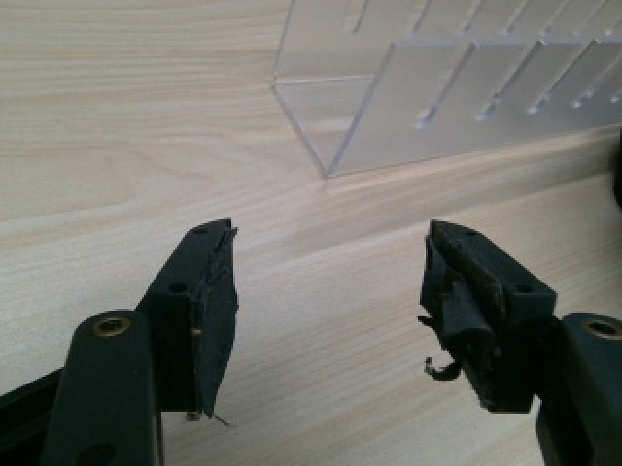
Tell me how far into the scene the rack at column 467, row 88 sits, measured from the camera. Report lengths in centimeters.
18.3 centimeters
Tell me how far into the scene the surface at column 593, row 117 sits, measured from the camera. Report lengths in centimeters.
27.1 centimeters
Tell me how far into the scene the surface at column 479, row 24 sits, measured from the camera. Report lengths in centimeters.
24.4 centimeters
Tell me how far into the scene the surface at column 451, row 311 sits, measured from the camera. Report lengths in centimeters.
8.6 centimeters
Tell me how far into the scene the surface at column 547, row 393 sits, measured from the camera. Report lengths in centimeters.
7.3 centimeters
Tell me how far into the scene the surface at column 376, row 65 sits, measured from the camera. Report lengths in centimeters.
23.8 centimeters
